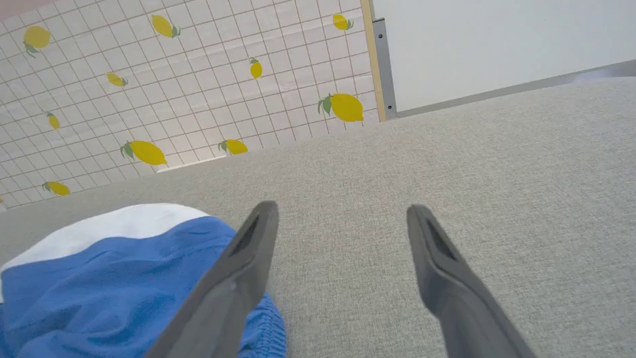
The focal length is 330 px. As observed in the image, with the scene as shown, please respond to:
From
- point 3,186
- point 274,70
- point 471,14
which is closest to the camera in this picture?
point 274,70

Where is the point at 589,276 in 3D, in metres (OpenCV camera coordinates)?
(0.147, 0.053, 0.173)

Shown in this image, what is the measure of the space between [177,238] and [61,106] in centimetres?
94.1

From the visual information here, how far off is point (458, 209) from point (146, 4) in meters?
0.84

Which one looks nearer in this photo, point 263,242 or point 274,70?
point 263,242

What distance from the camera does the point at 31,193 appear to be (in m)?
1.06

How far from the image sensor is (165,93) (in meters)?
0.89

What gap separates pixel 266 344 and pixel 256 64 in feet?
2.57

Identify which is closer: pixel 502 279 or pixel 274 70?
pixel 502 279

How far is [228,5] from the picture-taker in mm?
774

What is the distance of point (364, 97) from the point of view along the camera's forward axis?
2.904ft

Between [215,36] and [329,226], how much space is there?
2.348ft

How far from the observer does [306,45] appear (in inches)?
32.20

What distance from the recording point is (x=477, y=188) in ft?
0.83

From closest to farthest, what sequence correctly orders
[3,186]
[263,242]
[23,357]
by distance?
[263,242] → [23,357] → [3,186]

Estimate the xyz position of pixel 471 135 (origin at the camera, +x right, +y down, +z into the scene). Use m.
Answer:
(0.152, -0.043, 0.327)

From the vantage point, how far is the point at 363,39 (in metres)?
0.81

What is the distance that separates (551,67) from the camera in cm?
101.7

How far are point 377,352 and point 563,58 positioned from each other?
47.17 inches

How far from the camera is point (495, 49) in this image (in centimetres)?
98.9

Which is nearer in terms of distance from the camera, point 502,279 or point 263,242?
point 263,242

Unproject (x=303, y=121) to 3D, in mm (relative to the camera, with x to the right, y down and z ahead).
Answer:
(-38, -158, 923)

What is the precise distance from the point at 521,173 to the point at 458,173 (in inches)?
1.83
